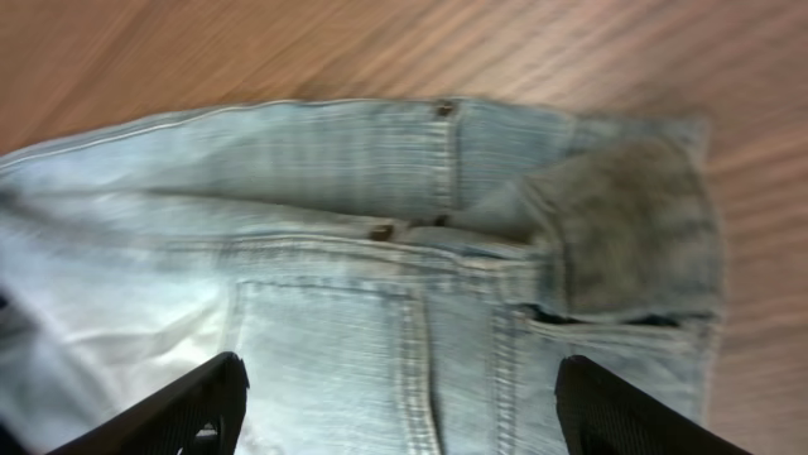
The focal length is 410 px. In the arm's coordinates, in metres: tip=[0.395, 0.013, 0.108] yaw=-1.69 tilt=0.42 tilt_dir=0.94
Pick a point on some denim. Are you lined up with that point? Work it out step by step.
Denim: at (470, 195)
Where the gripper would land: (479, 260)
Offset right in the image ≈ -0.009 m
Offset up in the image ≈ 0.025 m
Image right, in the arm's axes = (cos(yaw), sin(yaw)) = (cos(-1.69), sin(-1.69)) = (-0.119, -0.993)
Image up, in the arm's axes = (-sin(yaw), cos(yaw)) = (0.993, -0.119)
Move = offset right × image right + offset up × image up = -0.009 × (-0.119, -0.993) + 0.025 × (0.993, -0.119) = (0.026, 0.006) m
New position = tip + move = (0.395, 0.013) + (0.026, 0.006) = (0.421, 0.019) m
Distance to move = √(0.026² + 0.006²) = 0.027 m
Lined up (within 0.02 m)? 0.027 ≥ 0.02, so no
